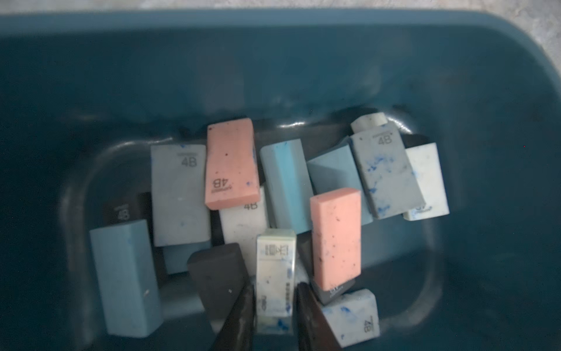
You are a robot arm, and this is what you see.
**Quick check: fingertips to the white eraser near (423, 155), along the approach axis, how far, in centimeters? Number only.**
5.6

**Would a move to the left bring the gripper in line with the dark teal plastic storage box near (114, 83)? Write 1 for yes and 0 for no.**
1

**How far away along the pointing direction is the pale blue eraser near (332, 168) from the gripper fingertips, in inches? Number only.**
1.4

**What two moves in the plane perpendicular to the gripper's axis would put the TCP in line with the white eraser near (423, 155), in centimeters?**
9.4 right, then 4.3 up

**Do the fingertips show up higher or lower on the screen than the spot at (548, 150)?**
lower

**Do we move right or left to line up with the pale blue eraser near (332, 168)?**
right

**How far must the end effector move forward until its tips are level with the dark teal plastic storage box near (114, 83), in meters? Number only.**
0.013

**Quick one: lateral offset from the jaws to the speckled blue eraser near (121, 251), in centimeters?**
6.5 left

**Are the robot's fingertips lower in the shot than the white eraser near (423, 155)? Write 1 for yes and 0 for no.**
1

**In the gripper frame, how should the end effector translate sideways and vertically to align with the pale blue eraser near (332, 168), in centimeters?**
3.0 right, then 4.4 up

